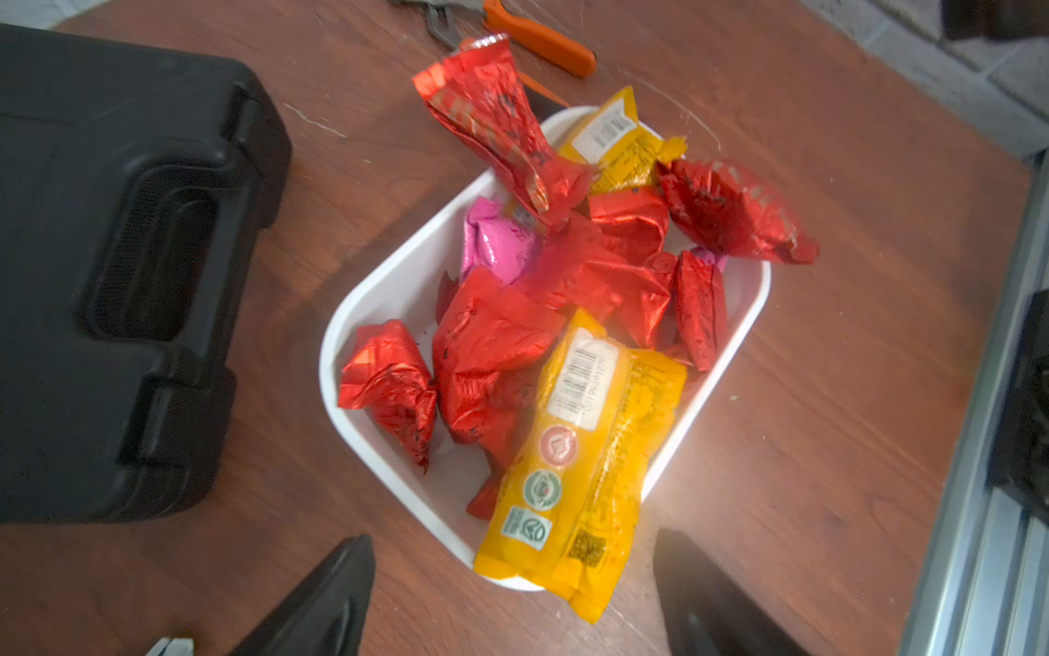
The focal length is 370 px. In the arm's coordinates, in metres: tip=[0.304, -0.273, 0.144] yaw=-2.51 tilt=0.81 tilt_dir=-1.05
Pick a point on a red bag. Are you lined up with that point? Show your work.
Red bag: pixel (388, 381)
Going straight down, the gripper lands at: (502, 520)
Gap right in the image ≈ -0.051 m
Gap up in the image ≈ 0.054 m
Image right, in the arm's axes = (cos(yaw), sin(yaw)) = (cos(-2.51), sin(-2.51)) = (-0.807, -0.590)
Image up, in the arm's axes = (-sin(yaw), cos(yaw)) = (0.590, -0.807)
Move = gap right * image right + gap up * image up = -0.051 * (-0.807, -0.590) + 0.054 * (0.590, -0.807) = (0.073, -0.013) m
New position = tip + move = (0.304, -0.273) + (0.073, -0.013) = (0.377, -0.286) m
Length of the move = sqrt(0.073^2 + (-0.013)^2) = 0.074 m
Lined up (within 0.02 m)? 0.074 >= 0.02, so no
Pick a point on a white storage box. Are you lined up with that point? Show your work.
White storage box: pixel (395, 292)
Going straight down, the gripper lands at: (502, 520)
Gap right in the image ≈ -0.055 m
Gap up in the image ≈ 0.098 m
Image right, in the arm's axes = (cos(yaw), sin(yaw)) = (cos(-2.51), sin(-2.51)) = (-0.807, -0.590)
Image up, in the arm's axes = (-sin(yaw), cos(yaw)) = (0.590, -0.807)
Move = gap right * image right + gap up * image up = -0.055 * (-0.807, -0.590) + 0.098 * (0.590, -0.807) = (0.102, -0.047) m
New position = tip + move = (0.304, -0.273) + (0.102, -0.047) = (0.406, -0.320) m
Length of the move = sqrt(0.102^2 + (-0.047)^2) = 0.112 m
Lined up (within 0.02 m)? 0.112 >= 0.02, so no
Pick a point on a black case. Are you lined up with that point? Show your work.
Black case: pixel (147, 146)
Going straight down, the gripper lands at: (502, 520)
Gap right in the image ≈ -0.182 m
Gap up in the image ≈ 0.164 m
Image right, in the arm's axes = (cos(yaw), sin(yaw)) = (cos(-2.51), sin(-2.51)) = (-0.807, -0.590)
Image up, in the arm's axes = (-sin(yaw), cos(yaw)) = (0.590, -0.807)
Move = gap right * image right + gap up * image up = -0.182 * (-0.807, -0.590) + 0.164 * (0.590, -0.807) = (0.244, -0.025) m
New position = tip + move = (0.304, -0.273) + (0.244, -0.025) = (0.548, -0.298) m
Length of the move = sqrt(0.244^2 + (-0.025)^2) = 0.245 m
Lined up (within 0.02 m)? 0.245 >= 0.02, so no
